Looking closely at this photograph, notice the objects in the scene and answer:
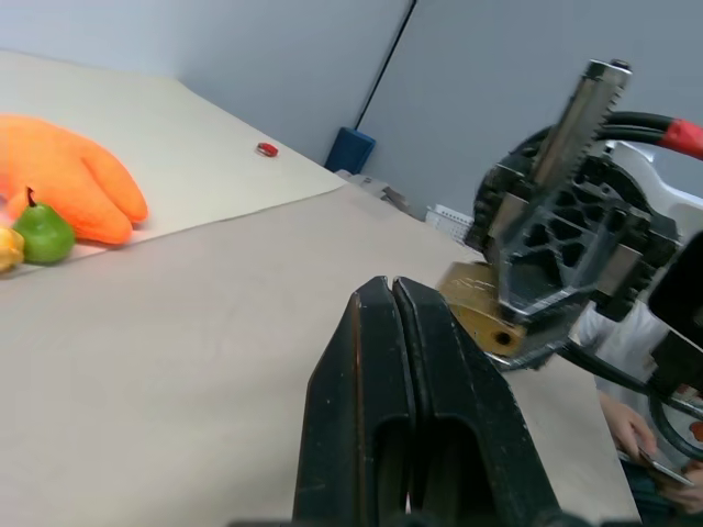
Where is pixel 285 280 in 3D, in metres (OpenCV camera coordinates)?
(-0.053, 0.009, 0.349)

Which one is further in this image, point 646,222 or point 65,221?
point 65,221

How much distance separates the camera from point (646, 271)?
0.135m

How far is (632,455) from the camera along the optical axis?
0.832 metres

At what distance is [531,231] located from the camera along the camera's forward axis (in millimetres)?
116

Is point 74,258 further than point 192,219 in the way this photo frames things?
No

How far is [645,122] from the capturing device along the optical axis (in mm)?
143

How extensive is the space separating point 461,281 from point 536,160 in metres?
0.057

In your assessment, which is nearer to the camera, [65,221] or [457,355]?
[457,355]

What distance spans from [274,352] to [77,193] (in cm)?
15.4

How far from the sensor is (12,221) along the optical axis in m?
0.242

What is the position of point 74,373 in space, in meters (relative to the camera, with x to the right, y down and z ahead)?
(-0.125, 0.047, 0.193)

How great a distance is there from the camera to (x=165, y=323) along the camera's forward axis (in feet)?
0.811

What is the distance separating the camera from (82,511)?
0.149 meters

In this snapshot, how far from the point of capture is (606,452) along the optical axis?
13.33 inches

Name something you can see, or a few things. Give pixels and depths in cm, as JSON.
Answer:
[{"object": "padlock", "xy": [482, 313], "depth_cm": 9.7}]

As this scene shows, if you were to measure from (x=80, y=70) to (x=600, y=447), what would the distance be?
0.750m

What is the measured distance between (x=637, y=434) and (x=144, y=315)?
0.946m
